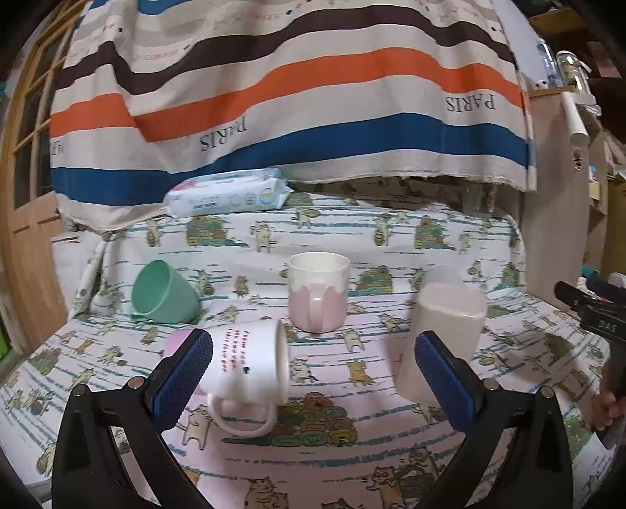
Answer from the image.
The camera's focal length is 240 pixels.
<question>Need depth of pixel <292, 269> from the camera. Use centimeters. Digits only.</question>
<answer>29.6</answer>
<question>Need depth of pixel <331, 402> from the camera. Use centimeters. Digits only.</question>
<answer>19.9</answer>
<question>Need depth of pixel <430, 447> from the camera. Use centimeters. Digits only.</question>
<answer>13.5</answer>
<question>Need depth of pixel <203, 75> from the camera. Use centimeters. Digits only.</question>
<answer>30.6</answer>
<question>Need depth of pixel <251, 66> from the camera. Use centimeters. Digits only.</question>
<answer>35.0</answer>
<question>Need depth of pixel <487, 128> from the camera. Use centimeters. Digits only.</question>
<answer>31.3</answer>
